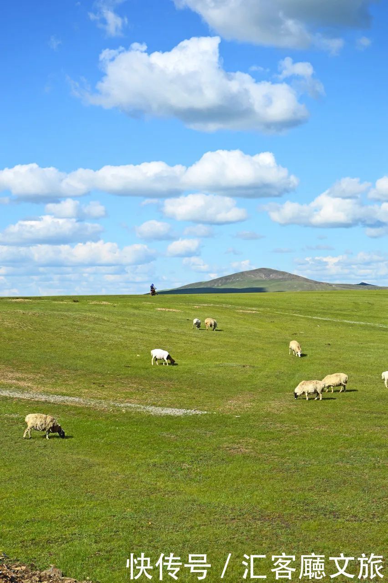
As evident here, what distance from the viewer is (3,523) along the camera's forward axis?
19.4m

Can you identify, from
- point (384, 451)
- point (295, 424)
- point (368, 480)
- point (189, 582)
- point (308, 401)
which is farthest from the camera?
point (308, 401)

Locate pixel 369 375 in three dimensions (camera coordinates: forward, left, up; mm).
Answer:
(51938, -17224, -8199)

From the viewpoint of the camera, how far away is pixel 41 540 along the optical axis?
18.0 m

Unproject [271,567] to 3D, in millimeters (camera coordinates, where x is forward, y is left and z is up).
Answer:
(16516, -2422, -8617)

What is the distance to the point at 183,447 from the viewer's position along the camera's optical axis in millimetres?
29234

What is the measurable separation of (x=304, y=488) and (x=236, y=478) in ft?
10.3

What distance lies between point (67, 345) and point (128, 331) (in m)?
11.8

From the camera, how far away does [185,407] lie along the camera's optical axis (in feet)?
128

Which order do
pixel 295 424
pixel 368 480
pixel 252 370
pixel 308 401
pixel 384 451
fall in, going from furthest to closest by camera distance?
pixel 252 370 → pixel 308 401 → pixel 295 424 → pixel 384 451 → pixel 368 480

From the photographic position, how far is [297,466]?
25891 millimetres

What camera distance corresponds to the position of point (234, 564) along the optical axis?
1672cm

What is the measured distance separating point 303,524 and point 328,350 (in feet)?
157

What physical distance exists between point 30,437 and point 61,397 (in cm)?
959

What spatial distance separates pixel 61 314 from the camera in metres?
75.7

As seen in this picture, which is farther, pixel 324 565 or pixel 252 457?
pixel 252 457

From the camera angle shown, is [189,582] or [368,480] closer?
[189,582]

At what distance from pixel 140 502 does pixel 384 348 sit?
53.3 metres

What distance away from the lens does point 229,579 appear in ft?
52.6

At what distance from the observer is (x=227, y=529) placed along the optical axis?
61.8 feet

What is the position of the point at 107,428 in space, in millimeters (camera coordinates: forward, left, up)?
(32969, 5375, -8551)

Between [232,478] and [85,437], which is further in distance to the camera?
[85,437]

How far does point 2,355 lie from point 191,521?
38.0 m
